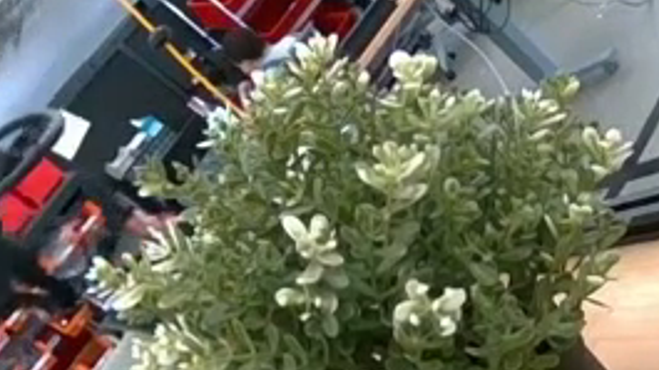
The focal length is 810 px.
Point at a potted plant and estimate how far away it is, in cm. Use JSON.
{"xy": [384, 261], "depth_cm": 24.7}
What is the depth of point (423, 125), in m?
0.261
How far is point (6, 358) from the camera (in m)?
2.130
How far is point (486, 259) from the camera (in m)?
0.252
